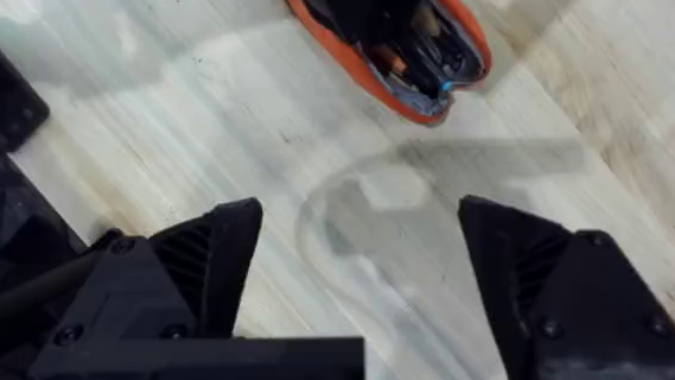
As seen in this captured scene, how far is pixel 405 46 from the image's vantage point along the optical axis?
35.8cm

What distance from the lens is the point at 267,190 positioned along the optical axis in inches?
17.03

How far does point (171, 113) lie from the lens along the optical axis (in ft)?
1.429

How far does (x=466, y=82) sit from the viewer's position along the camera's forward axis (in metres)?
0.353

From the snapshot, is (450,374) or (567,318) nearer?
(567,318)

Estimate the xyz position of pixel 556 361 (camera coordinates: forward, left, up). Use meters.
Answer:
(0.095, -0.049, -0.038)

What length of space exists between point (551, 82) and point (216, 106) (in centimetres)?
31.3

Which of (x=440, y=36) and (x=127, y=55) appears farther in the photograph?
(x=127, y=55)

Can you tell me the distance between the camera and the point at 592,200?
38.6cm

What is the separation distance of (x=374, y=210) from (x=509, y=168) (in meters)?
0.132

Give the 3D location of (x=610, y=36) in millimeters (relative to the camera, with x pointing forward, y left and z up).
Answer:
(364, -238, 134)

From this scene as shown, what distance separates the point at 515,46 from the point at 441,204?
157 millimetres

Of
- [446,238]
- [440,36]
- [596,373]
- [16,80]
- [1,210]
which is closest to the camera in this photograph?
[596,373]

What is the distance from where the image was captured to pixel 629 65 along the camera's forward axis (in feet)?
1.198

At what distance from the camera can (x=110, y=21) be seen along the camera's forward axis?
43.1 centimetres

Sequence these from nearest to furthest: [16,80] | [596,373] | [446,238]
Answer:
[596,373]
[446,238]
[16,80]

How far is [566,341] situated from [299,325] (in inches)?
14.80

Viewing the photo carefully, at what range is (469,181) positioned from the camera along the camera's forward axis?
1.315ft

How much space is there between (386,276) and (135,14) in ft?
1.156

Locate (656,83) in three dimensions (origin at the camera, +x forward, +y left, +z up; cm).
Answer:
(36.4, -27.9, 9.3)

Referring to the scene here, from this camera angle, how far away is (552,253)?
12.8 centimetres

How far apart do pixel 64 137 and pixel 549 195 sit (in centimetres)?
48.3
